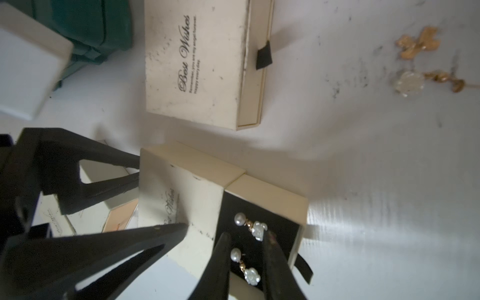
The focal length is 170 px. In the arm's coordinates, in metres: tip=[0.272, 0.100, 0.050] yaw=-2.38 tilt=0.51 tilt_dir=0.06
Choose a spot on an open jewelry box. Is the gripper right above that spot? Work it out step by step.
Open jewelry box: at (181, 205)
Spot straight below the gripper: (248, 234)
Error right in the picture ≈ -0.052 m
Error up in the picture ≈ 0.007 m
Picture right, in the arm's axes = (cos(yaw), sin(yaw)) = (cos(-2.38), sin(-2.38)) = (-0.724, -0.690)
Picture up, in the arm's axes = (-sin(yaw), cos(yaw)) = (0.690, -0.724)
Move = error right · picture right + error up · picture up = -0.052 · (-0.724, -0.690) + 0.007 · (0.690, -0.724) = (0.042, 0.031) m
New position = tip + move = (0.272, 0.100) + (0.042, 0.031) = (0.314, 0.131) m
Distance to move = √(0.042² + 0.031²) = 0.052 m
Lined up (within 0.02 m)? 0.052 ≥ 0.02, so no
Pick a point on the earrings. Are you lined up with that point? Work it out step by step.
Earrings: at (236, 255)
Spot straight below the gripper: (248, 234)
Error right in the picture ≈ -0.007 m
Error up in the picture ≈ -0.014 m
Picture right, in the arm's axes = (cos(yaw), sin(yaw)) = (cos(-2.38), sin(-2.38)) = (-0.724, -0.690)
Picture up, in the arm's axes = (-sin(yaw), cos(yaw)) = (0.690, -0.724)
Move = error right · picture right + error up · picture up = -0.007 · (-0.724, -0.690) + (-0.014) · (0.690, -0.724) = (-0.005, 0.015) m
New position = tip + move = (0.272, 0.100) + (-0.005, 0.015) = (0.267, 0.115) m
Distance to move = √((-0.005)² + 0.015²) = 0.016 m
Lined up (within 0.02 m)? 0.016 < 0.02, so yes
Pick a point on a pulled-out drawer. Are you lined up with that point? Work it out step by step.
Pulled-out drawer: at (275, 200)
Spot straight below the gripper: (248, 234)
Error right in the picture ≈ 0.014 m
Error up in the picture ≈ 0.017 m
Picture right, in the arm's axes = (cos(yaw), sin(yaw)) = (cos(-2.38), sin(-2.38)) = (-0.724, -0.690)
Picture up, in the arm's axes = (-sin(yaw), cos(yaw)) = (0.690, -0.724)
Move = error right · picture right + error up · picture up = 0.014 · (-0.724, -0.690) + 0.017 · (0.690, -0.724) = (0.002, -0.022) m
New position = tip + move = (0.272, 0.100) + (0.002, -0.022) = (0.274, 0.078) m
Distance to move = √(0.002² + (-0.022)²) = 0.022 m
Lined up (within 0.02 m)? 0.022 ≥ 0.02, so no
